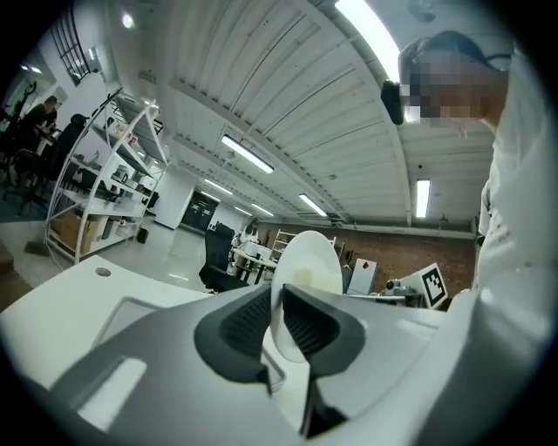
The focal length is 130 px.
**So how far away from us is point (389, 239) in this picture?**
Its depth is about 291 cm.

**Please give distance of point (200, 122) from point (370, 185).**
Close to 366 cm.

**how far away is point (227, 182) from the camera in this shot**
The depth is 449 cm.

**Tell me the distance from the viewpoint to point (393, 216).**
It's about 278 cm away.

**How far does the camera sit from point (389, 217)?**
291 cm from the camera.

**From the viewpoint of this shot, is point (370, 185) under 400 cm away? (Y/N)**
Y

